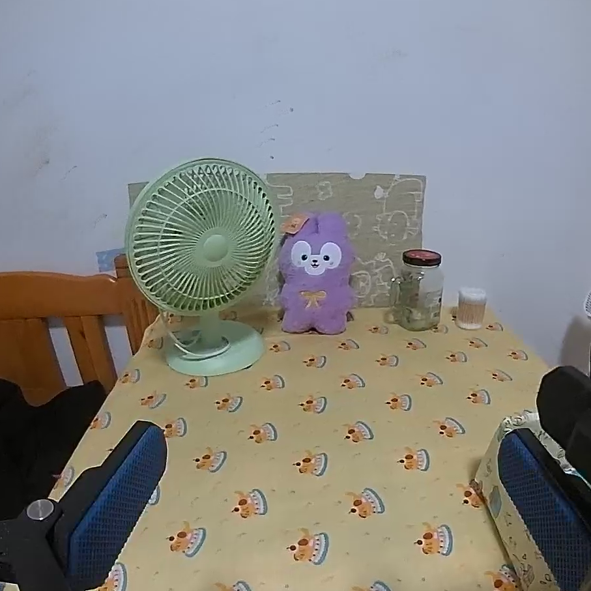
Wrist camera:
> Viewing this photo the right way up, on which side of the green desk fan does the purple plush toy appear: left or right?
right
> To bring the green desk fan horizontally closer to the purple plush toy, is moving it leftward in the image the wrong way?
yes
> In a depth image where larger numbers mean farther from the camera, which would have the larger value, the purple plush toy or the green desk fan?
the purple plush toy
> Would the purple plush toy lead if the purple plush toy and the green desk fan got reeled in toward the camera together?
no
